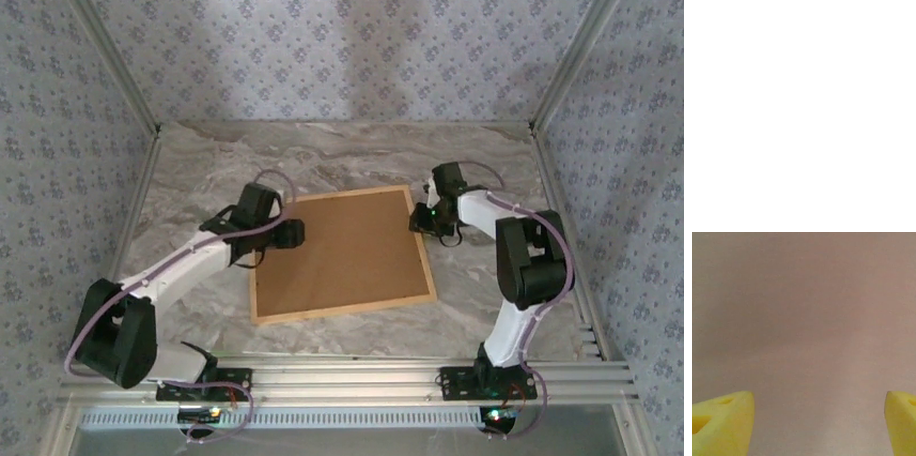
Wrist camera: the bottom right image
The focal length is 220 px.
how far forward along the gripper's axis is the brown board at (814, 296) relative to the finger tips 12.0 centimetres
